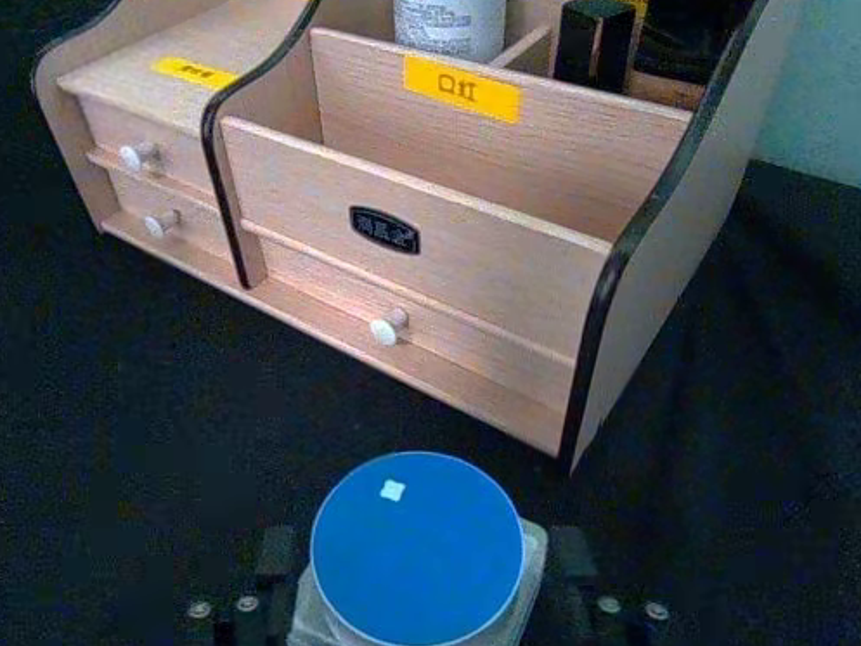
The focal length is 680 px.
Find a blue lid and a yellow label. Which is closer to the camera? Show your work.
Blue lid: pixel (416, 541), depth ≈ 15.1 cm
Yellow label: pixel (447, 83), depth ≈ 25.7 cm
Comparison: 15.1 < 25.7
Closer to the camera: blue lid
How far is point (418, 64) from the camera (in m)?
0.260
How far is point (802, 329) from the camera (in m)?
0.285
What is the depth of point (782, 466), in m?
0.240
